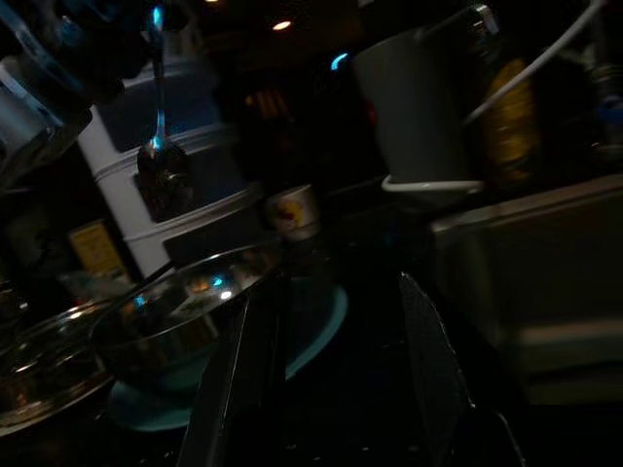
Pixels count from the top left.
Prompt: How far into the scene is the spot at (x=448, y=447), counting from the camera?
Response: Around 67 millimeters.

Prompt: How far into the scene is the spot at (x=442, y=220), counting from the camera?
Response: Around 562 millimeters.

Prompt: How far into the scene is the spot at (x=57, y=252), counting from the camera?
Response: Around 771 millimeters.

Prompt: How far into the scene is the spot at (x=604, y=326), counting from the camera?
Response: Around 505 millimeters.

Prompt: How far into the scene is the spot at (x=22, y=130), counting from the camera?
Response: Around 225 millimeters.

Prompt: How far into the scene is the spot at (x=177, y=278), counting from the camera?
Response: Around 378 millimeters.

